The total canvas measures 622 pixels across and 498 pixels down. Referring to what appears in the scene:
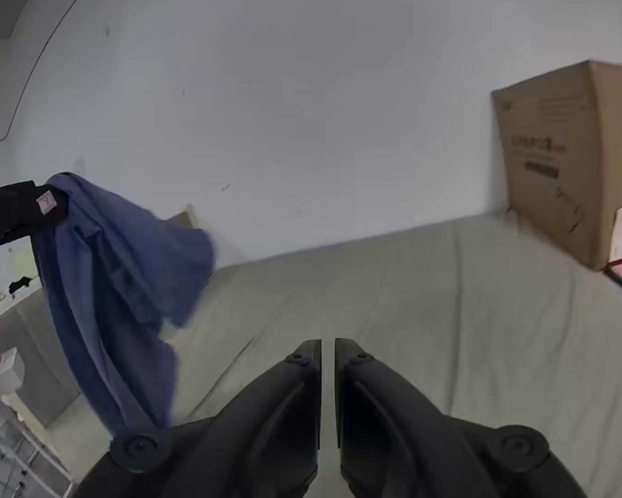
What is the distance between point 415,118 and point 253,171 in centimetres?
73.9

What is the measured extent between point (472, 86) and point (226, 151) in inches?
44.26

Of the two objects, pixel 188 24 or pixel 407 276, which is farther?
pixel 188 24

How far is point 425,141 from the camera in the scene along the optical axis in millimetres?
903

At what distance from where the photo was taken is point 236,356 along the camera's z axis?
607 millimetres

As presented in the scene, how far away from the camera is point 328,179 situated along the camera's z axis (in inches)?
42.09

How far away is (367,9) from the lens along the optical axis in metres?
0.73

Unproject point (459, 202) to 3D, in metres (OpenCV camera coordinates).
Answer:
(0.623, -0.190, 0.957)

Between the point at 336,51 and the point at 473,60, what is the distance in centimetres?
55.9

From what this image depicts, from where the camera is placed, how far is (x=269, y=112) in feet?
3.32

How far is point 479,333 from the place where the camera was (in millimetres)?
418

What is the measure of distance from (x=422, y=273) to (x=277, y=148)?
785 millimetres

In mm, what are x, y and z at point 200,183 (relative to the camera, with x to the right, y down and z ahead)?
(-578, -330, 1241)

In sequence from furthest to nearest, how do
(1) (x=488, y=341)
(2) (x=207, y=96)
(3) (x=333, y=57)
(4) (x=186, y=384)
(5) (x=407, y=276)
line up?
(2) (x=207, y=96), (3) (x=333, y=57), (5) (x=407, y=276), (4) (x=186, y=384), (1) (x=488, y=341)

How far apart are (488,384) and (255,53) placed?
1343 millimetres

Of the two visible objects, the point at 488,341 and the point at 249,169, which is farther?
the point at 249,169

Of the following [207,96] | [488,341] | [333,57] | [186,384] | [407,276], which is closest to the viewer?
[488,341]

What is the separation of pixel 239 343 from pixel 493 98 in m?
1.25

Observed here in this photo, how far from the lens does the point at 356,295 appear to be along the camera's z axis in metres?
0.71

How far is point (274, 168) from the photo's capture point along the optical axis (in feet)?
3.64

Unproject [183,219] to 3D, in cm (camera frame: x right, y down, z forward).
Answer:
(-65.7, -14.7, 123.2)

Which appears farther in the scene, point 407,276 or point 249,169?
point 249,169

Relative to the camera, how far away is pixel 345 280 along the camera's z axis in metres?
0.81
